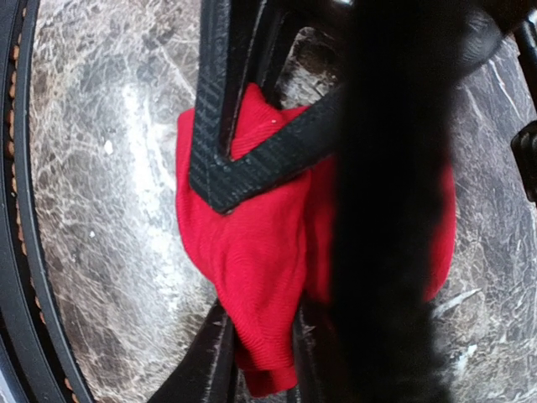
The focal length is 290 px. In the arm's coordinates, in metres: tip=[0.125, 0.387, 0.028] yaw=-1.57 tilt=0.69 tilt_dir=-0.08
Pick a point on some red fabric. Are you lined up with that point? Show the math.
Red fabric: pixel (263, 252)
Where the gripper would land if lowered vertically: (264, 304)
Gap right in the image ≈ -0.001 m
Gap up in the image ≈ 0.017 m
Image right, in the arm's axes = (cos(yaw), sin(yaw)) = (cos(-1.57), sin(-1.57)) = (0.001, -1.000)
Image up, in the arm's axes = (-sin(yaw), cos(yaw)) = (1.000, 0.001)
Move = gap right × image right + gap up × image up = -0.001 × (0.001, -1.000) + 0.017 × (1.000, 0.001) = (0.017, 0.001) m
New position = tip + move = (0.125, 0.387) + (0.017, 0.001) = (0.142, 0.388) m
Distance to move = √(0.017² + 0.001²) = 0.017 m
Lined up (within 0.02 m)? 0.017 < 0.02, so yes
